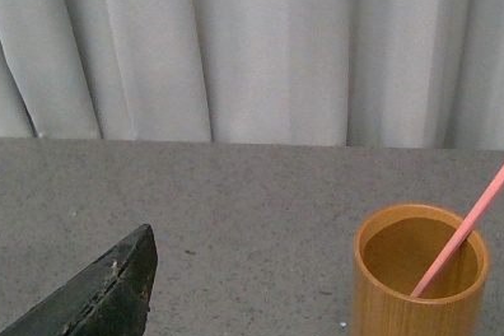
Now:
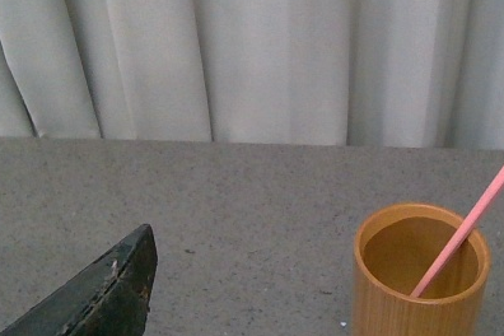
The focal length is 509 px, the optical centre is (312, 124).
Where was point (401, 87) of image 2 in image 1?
[401, 87]
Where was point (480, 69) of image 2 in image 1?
[479, 70]
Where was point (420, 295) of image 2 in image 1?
[420, 296]
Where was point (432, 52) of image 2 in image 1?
[431, 53]
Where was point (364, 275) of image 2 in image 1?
[364, 275]
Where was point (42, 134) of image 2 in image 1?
[42, 135]
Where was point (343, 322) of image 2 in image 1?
[342, 322]
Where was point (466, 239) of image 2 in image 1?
[465, 240]
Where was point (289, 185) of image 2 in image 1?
[289, 185]
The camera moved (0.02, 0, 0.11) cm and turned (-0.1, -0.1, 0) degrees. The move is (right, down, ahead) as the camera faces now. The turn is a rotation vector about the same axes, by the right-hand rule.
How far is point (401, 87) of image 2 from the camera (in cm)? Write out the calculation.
Match in image 1: (401, 87)
Lens distortion: small
With the camera's turn undone = (401, 87) rotated by (0.1, 0.1, 0) degrees = (402, 86)
Parallax in x = 402 - 401 = 1 px, too small to triangulate
Depth ≈ 60.8 cm
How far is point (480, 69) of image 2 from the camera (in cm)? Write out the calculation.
Match in image 1: (479, 70)
Lens distortion: small
With the camera's turn undone = (479, 70) rotated by (0.1, 0.1, 0) degrees = (480, 69)
Parallax in x = 480 - 480 = 0 px, too small to triangulate
Depth ≈ 62.8 cm
